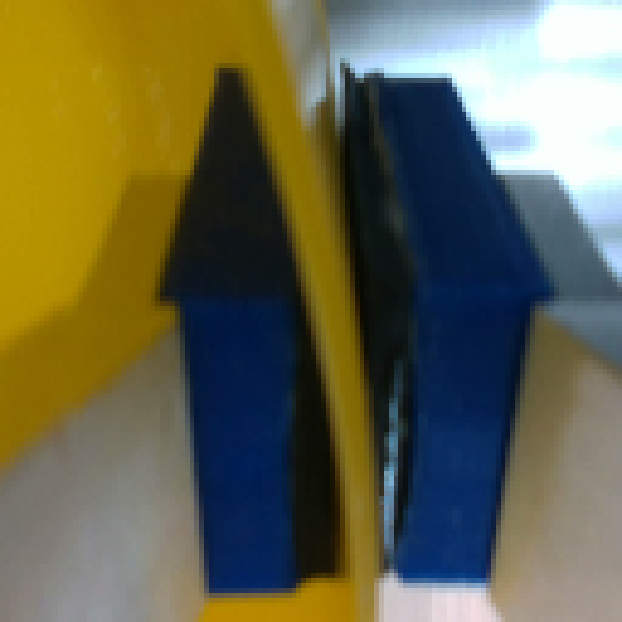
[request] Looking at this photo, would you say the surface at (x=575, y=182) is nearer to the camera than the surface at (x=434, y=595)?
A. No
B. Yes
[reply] B
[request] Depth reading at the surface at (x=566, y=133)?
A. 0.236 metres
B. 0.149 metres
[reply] A
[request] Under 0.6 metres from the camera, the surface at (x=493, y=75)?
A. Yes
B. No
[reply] A
